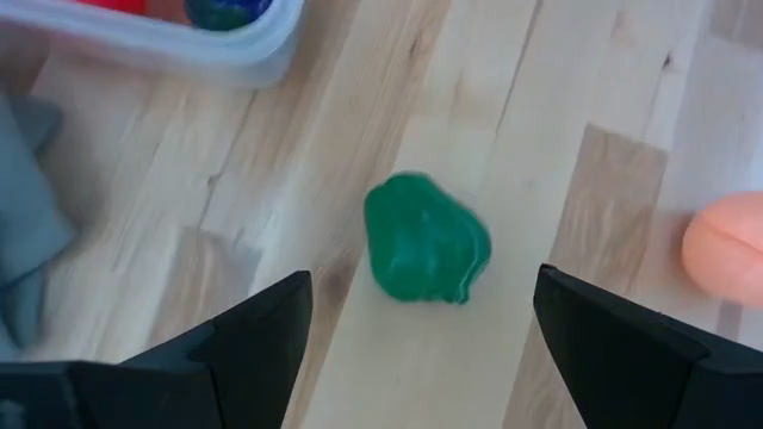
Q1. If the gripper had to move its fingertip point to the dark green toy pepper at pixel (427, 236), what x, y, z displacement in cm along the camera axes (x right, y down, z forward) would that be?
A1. [0.6, -1.2, 3.6]

